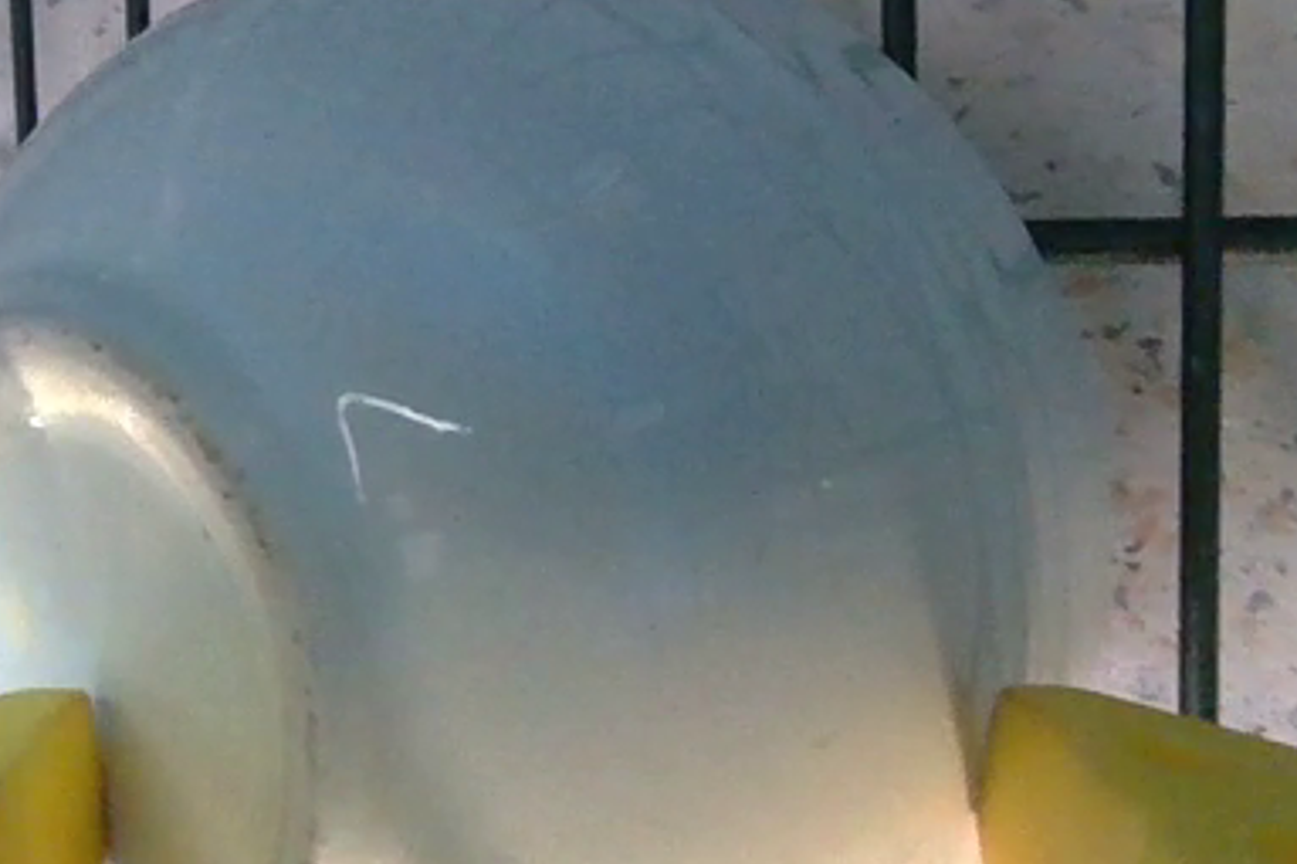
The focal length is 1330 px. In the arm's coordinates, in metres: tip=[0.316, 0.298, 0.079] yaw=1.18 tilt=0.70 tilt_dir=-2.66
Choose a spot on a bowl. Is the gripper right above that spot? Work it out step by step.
Bowl: at (523, 425)
Spot straight below the gripper: (546, 760)
Error right in the picture ≈ 0.005 m
Error up in the picture ≈ 0.026 m
Picture right, in the arm's axes = (cos(yaw), sin(yaw)) = (cos(1.18), sin(1.18)) = (0.381, 0.925)
Picture up, in the arm's axes = (-sin(yaw), cos(yaw)) = (-0.925, 0.381)
Move = error right × picture right + error up × picture up = 0.005 × (0.381, 0.925) + 0.026 × (-0.925, 0.381) = (-0.022, 0.015) m
Goal = tip + move = (0.316, 0.298) + (-0.022, 0.015) = (0.294, 0.313) m
Distance to move = √((-0.022)² + 0.015²) = 0.027 m
Lined up (within 0.02 m)? 0.027 ≥ 0.02, so no
